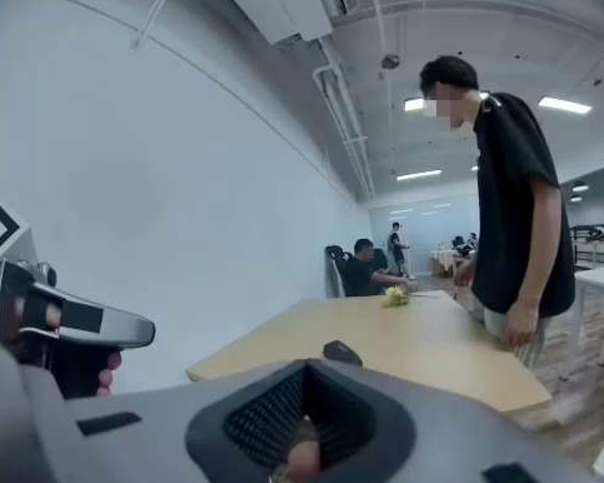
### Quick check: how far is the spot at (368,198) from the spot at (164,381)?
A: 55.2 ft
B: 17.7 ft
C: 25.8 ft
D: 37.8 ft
B

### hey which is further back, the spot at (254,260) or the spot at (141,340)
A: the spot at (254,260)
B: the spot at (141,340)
A

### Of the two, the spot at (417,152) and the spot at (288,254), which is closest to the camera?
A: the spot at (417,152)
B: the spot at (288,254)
B

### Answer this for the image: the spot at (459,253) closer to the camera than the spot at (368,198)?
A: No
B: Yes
B

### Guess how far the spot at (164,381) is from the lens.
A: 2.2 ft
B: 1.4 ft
B

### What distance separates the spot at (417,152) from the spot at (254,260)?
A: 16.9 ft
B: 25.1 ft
A

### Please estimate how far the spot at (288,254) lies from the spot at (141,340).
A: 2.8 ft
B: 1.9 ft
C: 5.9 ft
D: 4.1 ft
D

